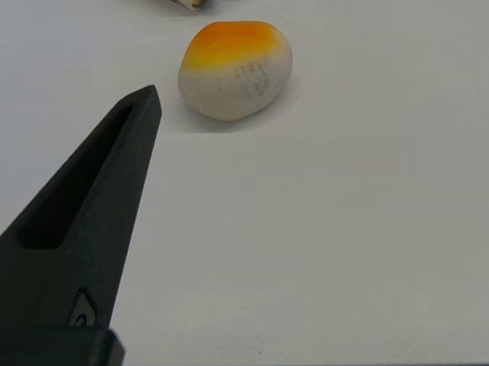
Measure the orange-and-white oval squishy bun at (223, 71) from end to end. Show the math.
True size ≈ 6.0 cm
Endpoints: (179, 71), (291, 71)
Size in pixels = 291 - 179 = 112 px
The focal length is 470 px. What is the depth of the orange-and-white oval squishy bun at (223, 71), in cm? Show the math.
Depth = focal length × true size / size in pixels = 470 × 6.0 / 112 = 25.2 cm
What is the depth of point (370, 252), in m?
0.20
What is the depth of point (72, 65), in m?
0.30
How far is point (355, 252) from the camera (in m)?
0.20
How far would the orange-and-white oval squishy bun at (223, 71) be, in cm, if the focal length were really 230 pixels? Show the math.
Depth = focal length × true size / size in pixels = 230 × 6.0 / 112 = 12.3 cm
